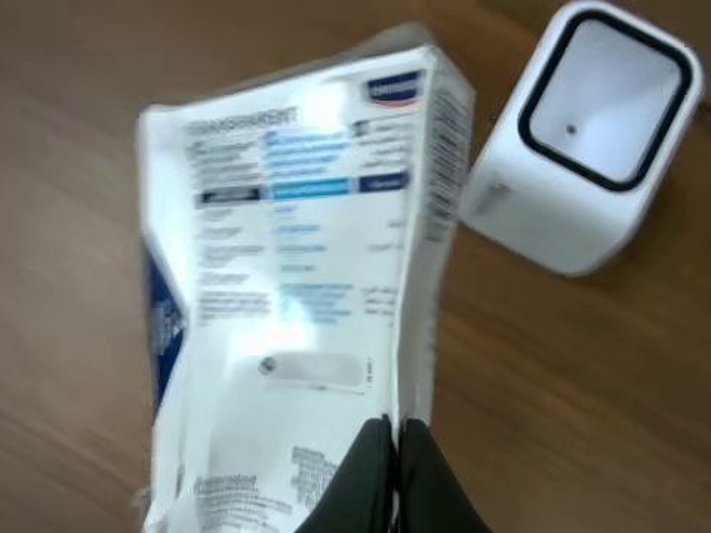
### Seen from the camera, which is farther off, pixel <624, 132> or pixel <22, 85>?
Pixel <22, 85> sits farther back.

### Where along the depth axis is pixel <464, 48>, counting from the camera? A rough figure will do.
Roughly 35 cm.

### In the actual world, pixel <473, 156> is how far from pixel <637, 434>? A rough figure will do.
Approximately 20 cm.

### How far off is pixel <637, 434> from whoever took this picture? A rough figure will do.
It's roughly 26 cm from the lens.

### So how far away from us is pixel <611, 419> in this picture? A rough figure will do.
Its depth is about 26 cm.

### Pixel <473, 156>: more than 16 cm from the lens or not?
Yes.

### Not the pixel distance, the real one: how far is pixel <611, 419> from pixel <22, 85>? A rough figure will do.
roughly 40 cm

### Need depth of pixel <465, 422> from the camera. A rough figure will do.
Approximately 26 cm.

